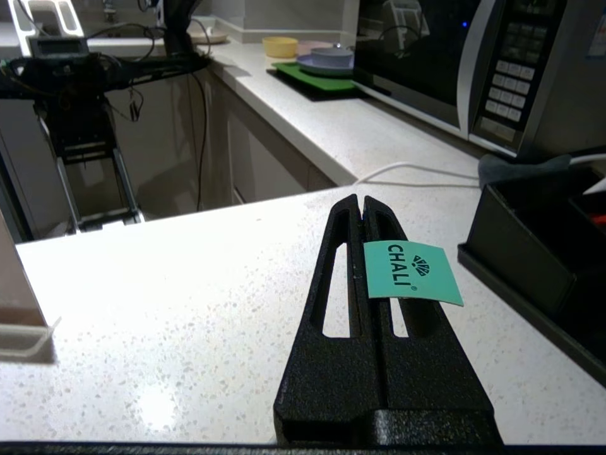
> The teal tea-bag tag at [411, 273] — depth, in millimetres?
90 millimeters.
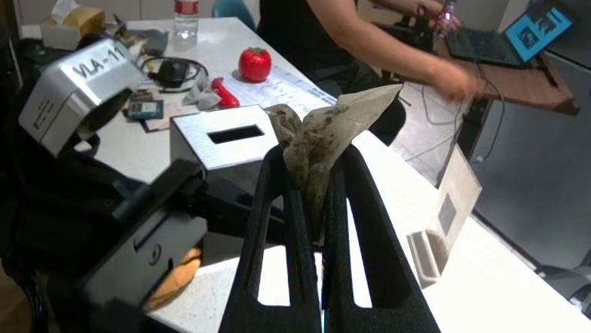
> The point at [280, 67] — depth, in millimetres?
1215 millimeters.
